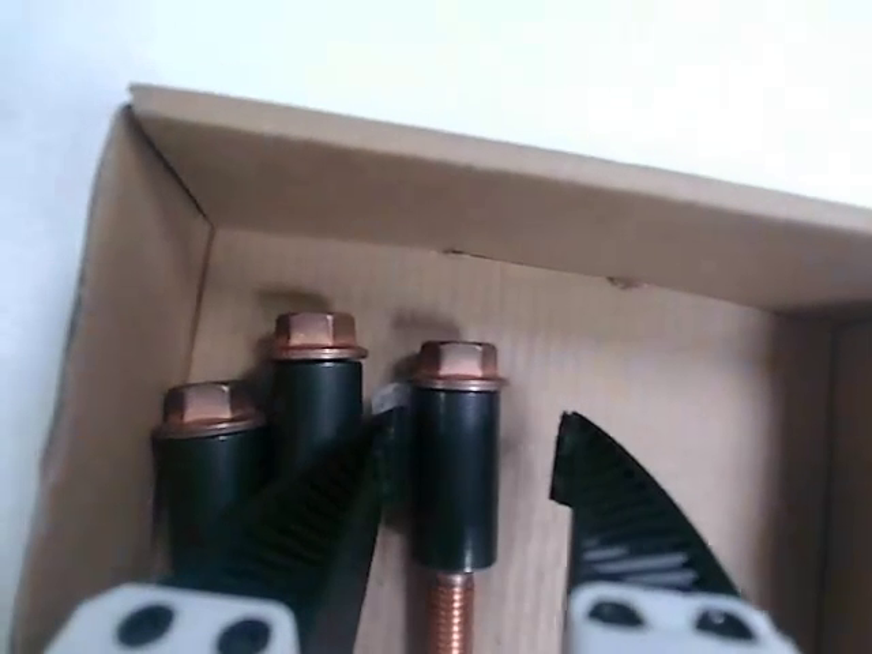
line length the cardboard box at column 240, row 211 to the copper bolt at column 316, row 337 ... 3 cm.
